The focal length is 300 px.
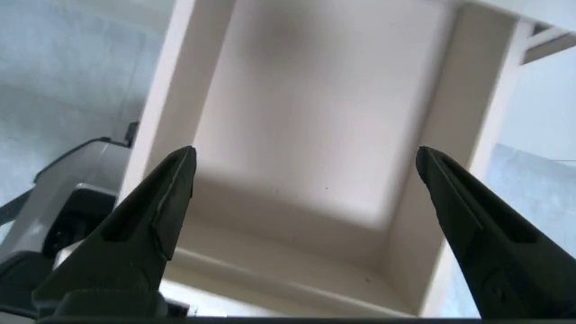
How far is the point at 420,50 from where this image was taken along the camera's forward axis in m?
0.425

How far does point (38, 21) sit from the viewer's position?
76.4 cm

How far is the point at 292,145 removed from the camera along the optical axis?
438mm

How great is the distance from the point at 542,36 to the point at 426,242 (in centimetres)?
23.8

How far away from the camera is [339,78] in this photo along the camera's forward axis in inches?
17.03

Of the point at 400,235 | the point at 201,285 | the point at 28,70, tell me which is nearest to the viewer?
the point at 201,285

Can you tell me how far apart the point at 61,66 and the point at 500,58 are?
95.2 centimetres

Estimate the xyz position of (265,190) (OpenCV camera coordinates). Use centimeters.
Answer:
(-3.3, 4.4, 43.8)

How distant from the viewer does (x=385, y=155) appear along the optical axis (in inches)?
17.38

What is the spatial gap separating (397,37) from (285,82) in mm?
173

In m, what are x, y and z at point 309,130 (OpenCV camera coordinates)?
(0.033, -0.046, 0.438)

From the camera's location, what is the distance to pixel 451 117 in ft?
1.185

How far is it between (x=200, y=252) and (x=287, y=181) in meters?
0.167

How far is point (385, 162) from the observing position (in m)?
0.442

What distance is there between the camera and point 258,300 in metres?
0.294

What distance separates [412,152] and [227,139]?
270mm

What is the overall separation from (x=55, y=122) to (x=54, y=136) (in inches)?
1.40

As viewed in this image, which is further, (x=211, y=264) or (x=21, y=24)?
(x=21, y=24)

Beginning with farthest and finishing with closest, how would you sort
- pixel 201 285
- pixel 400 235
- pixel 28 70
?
pixel 28 70, pixel 400 235, pixel 201 285

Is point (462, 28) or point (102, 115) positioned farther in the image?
point (102, 115)

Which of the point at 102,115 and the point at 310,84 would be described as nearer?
the point at 310,84

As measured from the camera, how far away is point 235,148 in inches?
17.10

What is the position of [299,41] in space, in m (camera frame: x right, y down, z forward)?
(0.018, -0.173, 0.428)
